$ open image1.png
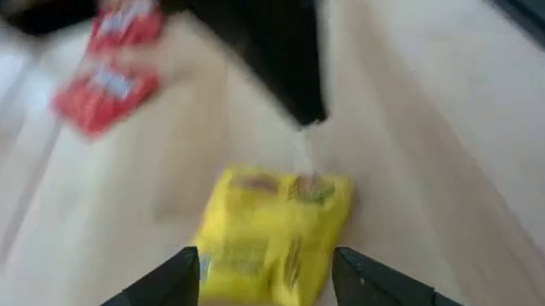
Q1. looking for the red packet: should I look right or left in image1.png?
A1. left

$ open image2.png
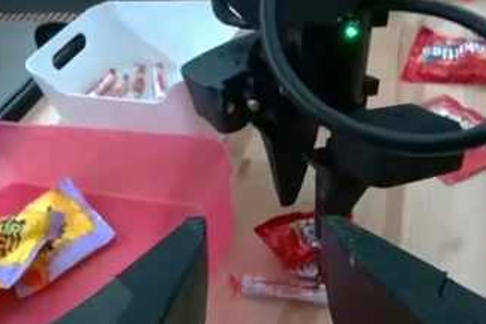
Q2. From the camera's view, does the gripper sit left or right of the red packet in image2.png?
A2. left

